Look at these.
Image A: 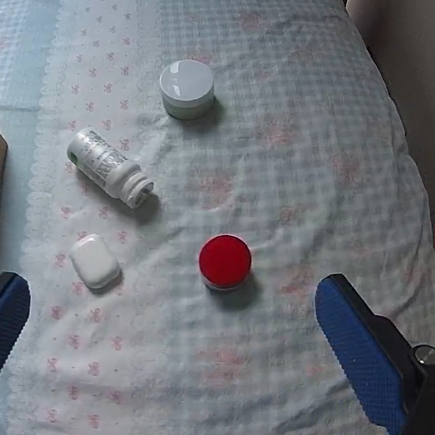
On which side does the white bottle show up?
left
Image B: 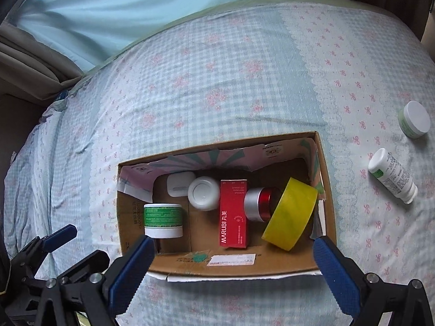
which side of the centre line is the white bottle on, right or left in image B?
right
